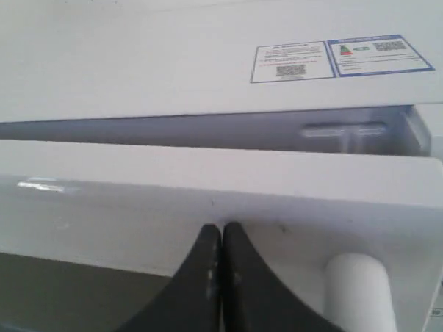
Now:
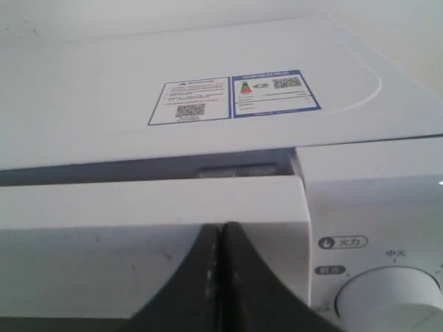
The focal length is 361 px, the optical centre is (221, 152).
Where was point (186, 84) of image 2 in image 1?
[280, 48]
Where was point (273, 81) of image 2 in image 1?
[374, 44]
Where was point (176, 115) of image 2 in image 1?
[277, 74]
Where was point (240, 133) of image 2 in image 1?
[350, 90]
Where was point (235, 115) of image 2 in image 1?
[340, 75]
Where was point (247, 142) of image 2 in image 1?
[361, 99]
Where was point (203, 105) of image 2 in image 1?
[303, 66]
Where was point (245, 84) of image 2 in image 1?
[343, 47]
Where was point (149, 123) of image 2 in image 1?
[251, 81]
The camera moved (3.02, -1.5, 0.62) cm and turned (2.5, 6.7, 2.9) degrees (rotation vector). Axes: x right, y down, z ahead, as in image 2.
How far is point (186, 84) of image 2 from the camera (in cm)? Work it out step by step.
Same point in image 1: (280, 48)
Lens distortion: small
With the camera's turn undone = (280, 48) rotated by (-2.5, -6.7, -2.9) degrees = (232, 64)
Shift in x = 232 - 186 = 46 px
Pixels from centre = 232 - 221 = 11 px
Depth = (focal length * move right - pixels from centre * move ahead) / shift = (361 * 3.02 - 11 * 0.62) / 46 = (1090.22 - 6.82) / 46 = 1083.4 / 46 = 23.6 cm
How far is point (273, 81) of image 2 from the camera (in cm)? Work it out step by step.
Same point in image 1: (374, 44)
Lens distortion: small
With the camera's turn undone = (374, 44) rotated by (-2.5, -6.7, -2.9) degrees = (320, 59)
Shift in x = 320 - 273 = 47 px
Pixels from centre = 320 - 221 = 99 px
Depth = (focal length * move right - pixels from centre * move ahead) / shift = (361 * 3.02 - 99 * 0.62) / 47 = (1090.22 - 61.38) / 47 = 1028.84 / 47 = 21.9 cm
